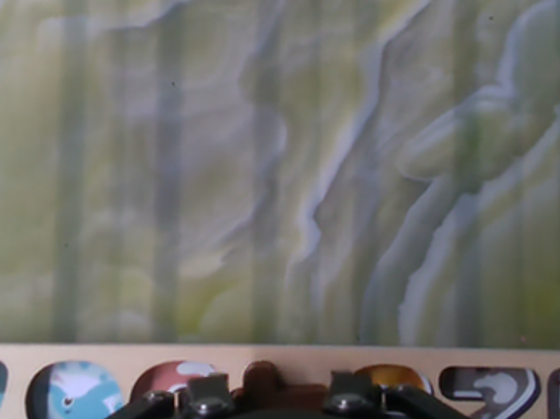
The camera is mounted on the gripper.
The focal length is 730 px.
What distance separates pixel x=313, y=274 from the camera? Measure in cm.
29.3
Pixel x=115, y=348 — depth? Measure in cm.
29.1
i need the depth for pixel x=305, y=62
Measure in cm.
29.7
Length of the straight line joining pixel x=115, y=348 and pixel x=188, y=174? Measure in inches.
2.9
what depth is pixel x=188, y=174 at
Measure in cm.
29.9
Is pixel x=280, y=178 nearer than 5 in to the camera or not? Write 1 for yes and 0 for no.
0
